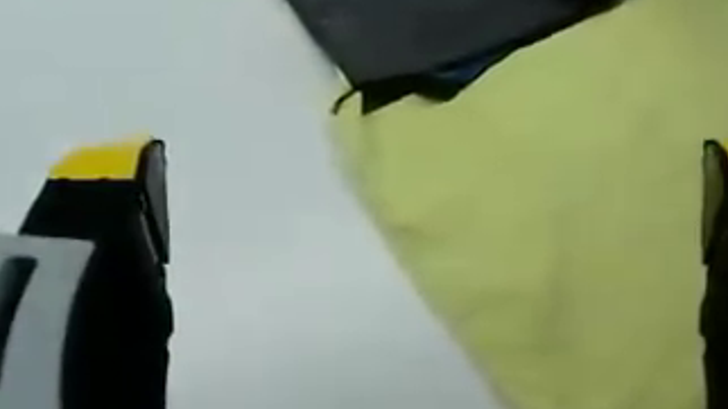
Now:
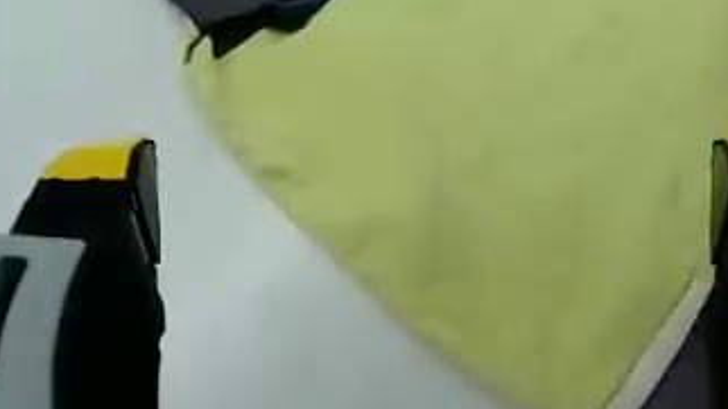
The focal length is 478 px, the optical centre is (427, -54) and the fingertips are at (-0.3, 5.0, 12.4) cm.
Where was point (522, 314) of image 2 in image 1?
[608, 394]
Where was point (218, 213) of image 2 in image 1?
[338, 261]
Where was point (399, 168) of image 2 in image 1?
[527, 246]
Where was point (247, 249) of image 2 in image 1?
[356, 297]
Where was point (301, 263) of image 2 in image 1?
[409, 319]
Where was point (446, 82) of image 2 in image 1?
[585, 170]
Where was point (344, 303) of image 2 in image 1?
[444, 363]
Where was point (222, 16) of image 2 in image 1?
[377, 76]
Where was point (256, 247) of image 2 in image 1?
[366, 297]
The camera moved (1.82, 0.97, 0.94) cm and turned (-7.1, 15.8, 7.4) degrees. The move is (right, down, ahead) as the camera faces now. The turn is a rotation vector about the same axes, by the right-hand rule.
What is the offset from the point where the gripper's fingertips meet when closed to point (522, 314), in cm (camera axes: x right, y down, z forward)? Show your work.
Match in image 1: (608, 394)
Lens distortion: too large to triangulate
Estimated depth ≈ 12.9 cm
Right of the camera ≈ 3.3 cm
Down from the camera ≈ 13.0 cm
Offset = (right, down, depth) − fingertips = (3.3, 13.0, 12.9) − (-0.3, 5.0, 12.4) = (3.6, 8.0, 0.5) cm
Is that point where the fingertips would close? no
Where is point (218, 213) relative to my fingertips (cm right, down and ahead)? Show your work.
Match in image 1: (338, 261)
Lens distortion: too large to triangulate
Estimated depth ≈ 15.6 cm
Right of the camera ≈ -8.4 cm
Down from the camera ≈ 10.7 cm
Offset = (right, down, depth) − fingertips = (-8.4, 10.7, 15.6) − (-0.3, 5.0, 12.4) = (-8.1, 5.7, 3.2) cm
Is that point where the fingertips would close? no
